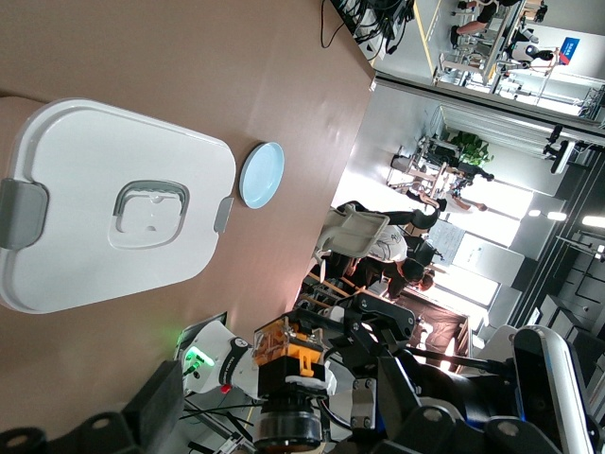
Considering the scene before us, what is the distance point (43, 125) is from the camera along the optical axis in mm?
332

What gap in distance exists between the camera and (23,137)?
1.062 ft

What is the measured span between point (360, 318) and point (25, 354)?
23.83 inches

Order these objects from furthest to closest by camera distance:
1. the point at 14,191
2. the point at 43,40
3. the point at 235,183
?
the point at 235,183 → the point at 43,40 → the point at 14,191

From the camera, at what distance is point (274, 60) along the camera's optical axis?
33.91 inches

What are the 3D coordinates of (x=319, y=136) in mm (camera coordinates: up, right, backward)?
(324, 49, -1260)

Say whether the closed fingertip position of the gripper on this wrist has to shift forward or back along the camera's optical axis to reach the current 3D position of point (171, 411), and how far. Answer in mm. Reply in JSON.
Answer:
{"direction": "back", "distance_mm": 27}

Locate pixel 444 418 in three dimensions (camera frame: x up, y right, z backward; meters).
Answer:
(-0.054, 0.040, -0.104)

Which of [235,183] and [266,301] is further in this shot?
[266,301]

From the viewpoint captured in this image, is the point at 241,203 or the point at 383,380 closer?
the point at 383,380

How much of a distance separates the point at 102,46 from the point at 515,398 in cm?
61.2

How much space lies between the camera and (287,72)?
0.93 metres

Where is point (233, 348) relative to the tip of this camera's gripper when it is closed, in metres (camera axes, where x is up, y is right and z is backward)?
(-0.257, -0.187, -0.828)

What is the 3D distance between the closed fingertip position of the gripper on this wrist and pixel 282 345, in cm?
3.0

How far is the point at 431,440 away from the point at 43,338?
0.69 m

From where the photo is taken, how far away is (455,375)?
24.1cm

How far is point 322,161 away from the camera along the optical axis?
4.463 feet

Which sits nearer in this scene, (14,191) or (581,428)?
(581,428)

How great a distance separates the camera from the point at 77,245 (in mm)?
402

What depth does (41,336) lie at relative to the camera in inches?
23.22

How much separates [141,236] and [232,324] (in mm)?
788

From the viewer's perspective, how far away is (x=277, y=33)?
32.84 inches

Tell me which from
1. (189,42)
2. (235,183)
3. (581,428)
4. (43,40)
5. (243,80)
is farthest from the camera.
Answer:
(235,183)

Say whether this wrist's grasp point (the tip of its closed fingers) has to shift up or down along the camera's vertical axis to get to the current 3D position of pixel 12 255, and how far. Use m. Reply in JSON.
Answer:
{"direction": "up", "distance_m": 0.039}

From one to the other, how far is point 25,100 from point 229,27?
412 millimetres

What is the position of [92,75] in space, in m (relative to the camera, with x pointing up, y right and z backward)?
(0.216, -0.297, -0.505)

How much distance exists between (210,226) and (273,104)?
0.45 m
